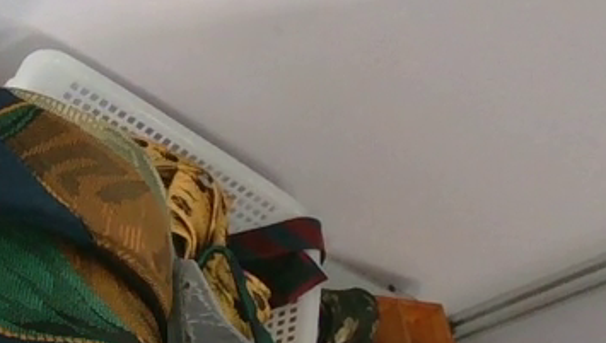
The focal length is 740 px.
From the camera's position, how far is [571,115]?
0.772m

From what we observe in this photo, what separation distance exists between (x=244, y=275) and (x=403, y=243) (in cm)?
29.7

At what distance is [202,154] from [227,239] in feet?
0.324

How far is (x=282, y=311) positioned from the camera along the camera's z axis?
72.0 cm

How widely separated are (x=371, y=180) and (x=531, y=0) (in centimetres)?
26.8

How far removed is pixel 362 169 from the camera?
32.82 inches

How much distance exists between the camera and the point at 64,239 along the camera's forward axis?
0.095 m

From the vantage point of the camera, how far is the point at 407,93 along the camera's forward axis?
29.27 inches

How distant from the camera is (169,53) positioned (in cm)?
69.2

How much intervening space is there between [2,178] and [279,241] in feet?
2.206

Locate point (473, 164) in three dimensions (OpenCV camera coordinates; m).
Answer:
(0.177, -0.007, 0.830)

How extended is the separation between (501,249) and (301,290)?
337 millimetres

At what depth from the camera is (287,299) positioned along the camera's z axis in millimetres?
725

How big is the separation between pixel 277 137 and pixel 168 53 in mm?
159

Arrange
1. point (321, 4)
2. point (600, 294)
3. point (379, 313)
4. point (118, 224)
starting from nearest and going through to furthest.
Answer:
point (118, 224)
point (321, 4)
point (379, 313)
point (600, 294)

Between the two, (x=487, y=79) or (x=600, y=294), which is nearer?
(x=487, y=79)

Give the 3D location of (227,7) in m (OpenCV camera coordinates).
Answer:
(-0.069, -0.145, 0.652)

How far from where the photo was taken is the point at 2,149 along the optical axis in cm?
10.1

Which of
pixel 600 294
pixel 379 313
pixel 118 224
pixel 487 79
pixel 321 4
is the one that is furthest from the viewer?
pixel 600 294

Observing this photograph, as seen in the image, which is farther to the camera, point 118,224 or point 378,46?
point 378,46

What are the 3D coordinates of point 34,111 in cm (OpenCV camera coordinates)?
(-4.2, -0.9, 10.9)

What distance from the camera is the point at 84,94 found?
0.672m
